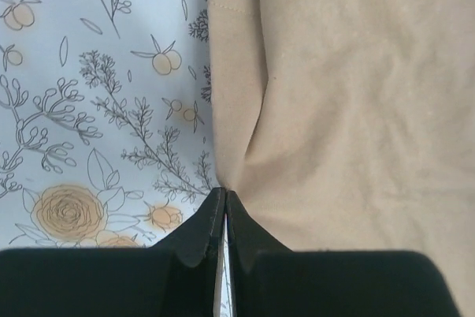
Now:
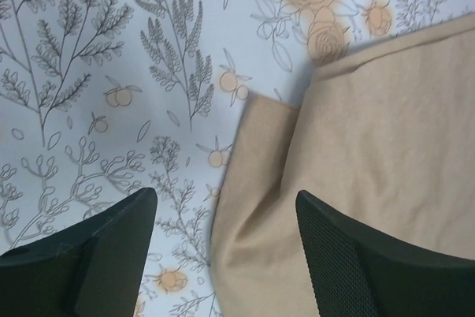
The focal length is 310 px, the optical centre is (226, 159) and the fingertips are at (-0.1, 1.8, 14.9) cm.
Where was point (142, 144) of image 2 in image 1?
[69, 68]
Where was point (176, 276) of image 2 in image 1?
[168, 211]
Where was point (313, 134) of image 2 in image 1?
out of view
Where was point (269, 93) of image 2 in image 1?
out of view
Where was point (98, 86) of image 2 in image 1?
out of view
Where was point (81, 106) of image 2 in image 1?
out of view
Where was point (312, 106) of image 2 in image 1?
out of view
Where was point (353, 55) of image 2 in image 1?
out of view
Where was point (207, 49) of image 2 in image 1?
out of view
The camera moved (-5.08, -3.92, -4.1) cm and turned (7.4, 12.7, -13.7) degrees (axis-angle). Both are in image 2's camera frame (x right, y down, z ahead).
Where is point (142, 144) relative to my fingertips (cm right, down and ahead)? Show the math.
In image 1: (69, 68)
Lens distortion: small
Without the rotation = (69, 68) rotated by (-7.4, -12.7, 13.7) degrees = (5, 54)
Disparity in x = 5 - 142 = -137 px
Pixels from centre = 5 - 226 = -221 px
Depth = (focal length · move right - pixels from centre · move ahead) / disparity = (310 · (-5.08) - (-221) · (-4.1)) / (-137) = (-1574.8 - 906.1) / (-137) = -2480.9 / (-137) = 18.1 cm
Right of the camera = (x - centre x) · depth / focal length = (142 - 226) · 18.1 / 310 = -4.9 cm
Down from the camera = (y - centre y) · depth / focal length = (144 - 159) · 18.1 / 310 = -0.9 cm
From the fingertips = (right, down, depth) - fingertips = (-4.9, -0.9, 18.1) - (-0.1, 1.8, 14.9) = (-4.8, -2.7, 3.2) cm
Between the fingers? no
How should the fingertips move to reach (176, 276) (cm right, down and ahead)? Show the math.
In image 1: (168, 211)
Lens distortion: small
Without the rotation = (168, 211) rotated by (-7.4, -12.7, 13.7) degrees = (73, 233)
Disparity in x = 73 - 176 = -103 px
Pixels from centre = 73 - 226 = -153 px
Depth = (focal length · move right - pixels from centre · move ahead) / disparity = (310 · (-5.08) - (-153) · (-4.1)) / (-103) = (-1574.8 - 627.3) / (-103) = -2202.1 / (-103) = 21.4 cm
Right of the camera = (x - centre x) · depth / focal length = (176 - 226) · 21.4 / 310 = -3.5 cm
Down from the camera = (y - centre y) · depth / focal length = (276 - 159) · 21.4 / 310 = 8.1 cm
From the fingertips = (right, down, depth) - fingertips = (-3.5, 8.1, 21.4) - (-0.1, 1.8, 14.9) = (-3.4, 6.3, 6.5) cm
Between the fingers? no
